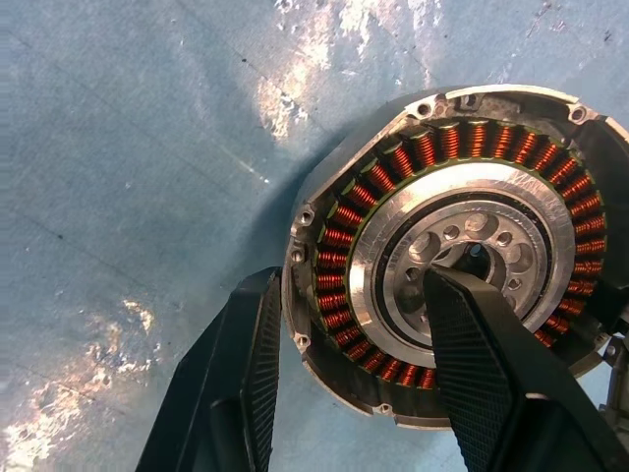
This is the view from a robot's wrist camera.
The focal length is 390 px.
Estimate how far from the lens the round grey motor housing at (447,257) is. Answer: 10.6 centimetres
Pixel (298,141) or pixel (461,155), which one's closer? Answer: pixel (461,155)
What's the depth to pixel (227,99)? Answer: 11.0 centimetres
How distant is pixel (461,155) from pixel (196,177)? Answer: 7.2 centimetres
